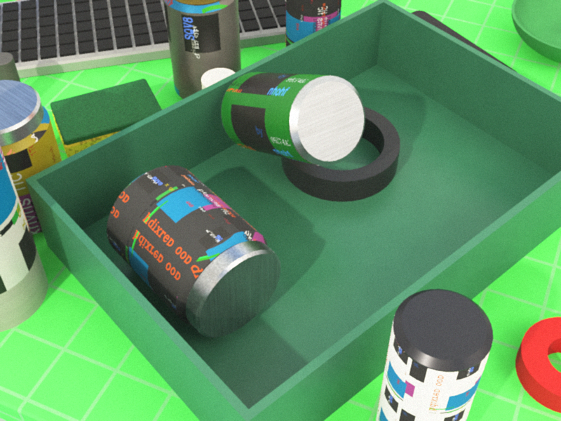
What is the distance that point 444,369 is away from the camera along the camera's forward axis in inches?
15.64

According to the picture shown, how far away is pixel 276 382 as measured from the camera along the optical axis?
538 mm

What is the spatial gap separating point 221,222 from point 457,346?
19.6 cm

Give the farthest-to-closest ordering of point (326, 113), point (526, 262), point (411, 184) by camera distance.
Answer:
point (411, 184)
point (526, 262)
point (326, 113)

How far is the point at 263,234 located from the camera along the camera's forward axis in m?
0.632

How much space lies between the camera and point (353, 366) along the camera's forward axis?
0.500 m

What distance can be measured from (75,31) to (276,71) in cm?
25.3

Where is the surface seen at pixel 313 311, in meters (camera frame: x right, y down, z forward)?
(0.025, 0.075, 0.579)

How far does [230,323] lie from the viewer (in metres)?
0.549

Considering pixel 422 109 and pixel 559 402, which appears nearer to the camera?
pixel 559 402

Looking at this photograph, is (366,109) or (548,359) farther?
(366,109)

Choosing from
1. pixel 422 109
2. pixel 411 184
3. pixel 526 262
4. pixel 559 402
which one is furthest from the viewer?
pixel 422 109

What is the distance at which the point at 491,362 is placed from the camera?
0.552m

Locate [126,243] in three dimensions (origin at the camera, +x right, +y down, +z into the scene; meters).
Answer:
(-0.110, 0.024, 0.553)

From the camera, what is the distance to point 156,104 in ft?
2.317

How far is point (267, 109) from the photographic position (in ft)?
1.903

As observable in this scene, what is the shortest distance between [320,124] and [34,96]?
21.6cm

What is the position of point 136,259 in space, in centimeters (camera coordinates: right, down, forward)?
(-10.2, 3.4, 54.8)

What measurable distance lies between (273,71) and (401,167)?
0.464ft

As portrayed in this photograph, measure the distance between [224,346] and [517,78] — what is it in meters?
0.334

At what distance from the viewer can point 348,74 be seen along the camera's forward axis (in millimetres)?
766

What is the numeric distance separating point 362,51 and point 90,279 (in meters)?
0.358
